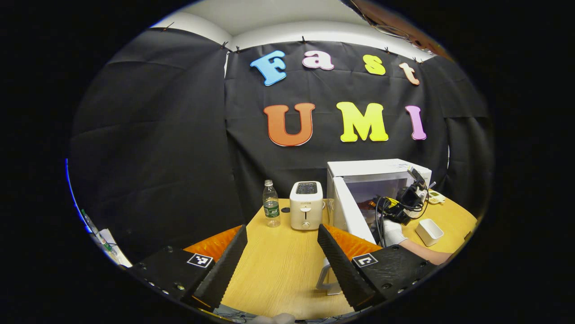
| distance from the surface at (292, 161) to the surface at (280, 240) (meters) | 0.51 |
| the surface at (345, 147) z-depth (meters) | 0.80 |
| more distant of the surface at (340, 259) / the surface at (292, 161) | surface at (292, 161) |
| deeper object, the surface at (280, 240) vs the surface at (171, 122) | surface at (171, 122) |
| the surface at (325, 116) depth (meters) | 0.79 |
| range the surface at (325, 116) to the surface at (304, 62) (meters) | 0.47 |
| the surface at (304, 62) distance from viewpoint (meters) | 0.73 |
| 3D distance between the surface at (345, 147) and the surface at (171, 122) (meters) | 0.96 |
